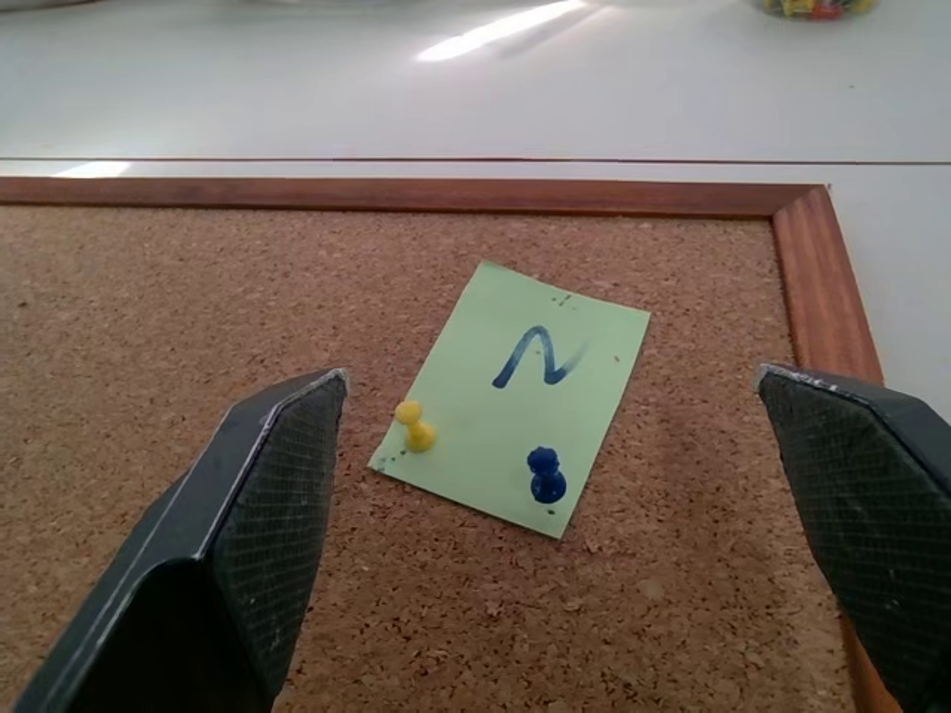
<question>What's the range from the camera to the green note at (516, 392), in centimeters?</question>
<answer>15.2 cm from the camera.</answer>
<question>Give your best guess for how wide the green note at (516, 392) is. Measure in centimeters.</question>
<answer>It measures about 5.2 cm.</answer>
